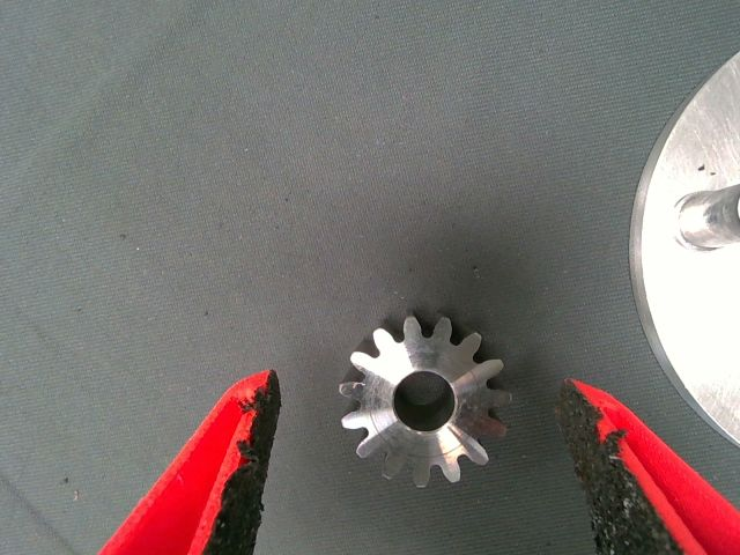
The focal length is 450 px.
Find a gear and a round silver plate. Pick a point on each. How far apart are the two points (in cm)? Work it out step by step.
Gear: pixel (424, 398), depth ≈ 11.3 cm
Round silver plate: pixel (687, 288), depth ≈ 12.1 cm
Offset across the image ≈ 7.8 cm
Depth offset = 12.1 − 11.3 = 0.8 cm
Total distance = √(offset across the image² + depth offset²) = √(7.8² + 0.8²) = 7.8 cm
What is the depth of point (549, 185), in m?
0.128
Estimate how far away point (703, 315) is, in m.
0.121
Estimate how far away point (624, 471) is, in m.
0.071
